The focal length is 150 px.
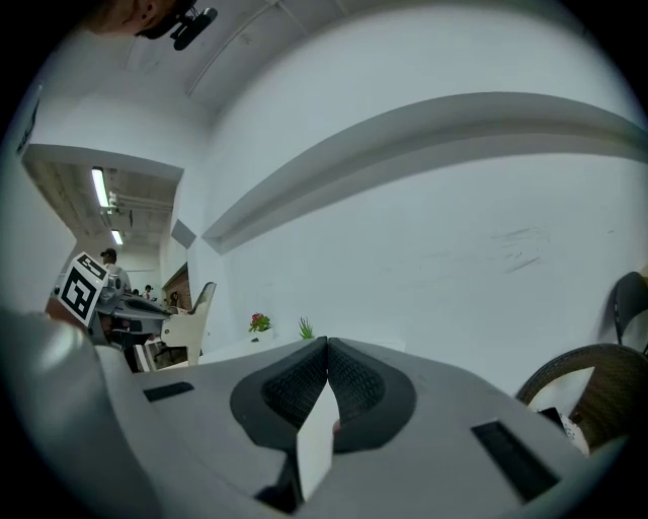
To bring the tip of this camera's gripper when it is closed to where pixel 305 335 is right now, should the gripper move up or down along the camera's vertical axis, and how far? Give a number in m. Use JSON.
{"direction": "down", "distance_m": 0.249}

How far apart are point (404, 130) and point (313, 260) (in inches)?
25.31

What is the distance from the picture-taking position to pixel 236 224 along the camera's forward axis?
101.1 centimetres

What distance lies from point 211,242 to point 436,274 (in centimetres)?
150.0

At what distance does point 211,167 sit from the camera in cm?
101.0

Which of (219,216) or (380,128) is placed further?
(219,216)

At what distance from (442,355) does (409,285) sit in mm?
287

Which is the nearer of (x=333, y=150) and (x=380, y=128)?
(x=380, y=128)

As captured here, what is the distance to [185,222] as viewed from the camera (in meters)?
0.946

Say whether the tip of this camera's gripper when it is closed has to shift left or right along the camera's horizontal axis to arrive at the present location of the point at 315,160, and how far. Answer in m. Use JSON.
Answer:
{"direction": "left", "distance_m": 0.036}

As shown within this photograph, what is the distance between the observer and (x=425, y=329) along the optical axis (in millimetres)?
449

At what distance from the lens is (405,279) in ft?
1.613

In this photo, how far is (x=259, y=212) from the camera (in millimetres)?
887

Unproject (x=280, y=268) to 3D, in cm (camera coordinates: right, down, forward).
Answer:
(-23.5, 3.6, 78.2)

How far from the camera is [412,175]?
476 mm

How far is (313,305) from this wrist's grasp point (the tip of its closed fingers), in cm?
59.1

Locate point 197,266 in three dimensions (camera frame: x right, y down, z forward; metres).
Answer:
(-1.003, 0.037, 0.996)

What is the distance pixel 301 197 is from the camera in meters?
0.725

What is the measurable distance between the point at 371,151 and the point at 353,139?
0.359 ft

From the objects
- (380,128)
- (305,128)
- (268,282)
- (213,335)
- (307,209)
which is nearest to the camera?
(380,128)

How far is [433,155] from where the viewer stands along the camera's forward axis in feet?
1.408

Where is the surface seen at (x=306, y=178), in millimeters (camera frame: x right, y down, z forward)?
(-94, -397, 682)

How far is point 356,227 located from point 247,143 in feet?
2.721

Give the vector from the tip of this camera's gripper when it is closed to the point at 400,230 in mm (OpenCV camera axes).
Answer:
(269, -161, 396)

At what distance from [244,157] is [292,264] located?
0.677 metres

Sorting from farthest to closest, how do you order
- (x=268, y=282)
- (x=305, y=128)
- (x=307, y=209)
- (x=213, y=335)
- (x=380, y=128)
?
(x=213, y=335)
(x=268, y=282)
(x=307, y=209)
(x=305, y=128)
(x=380, y=128)
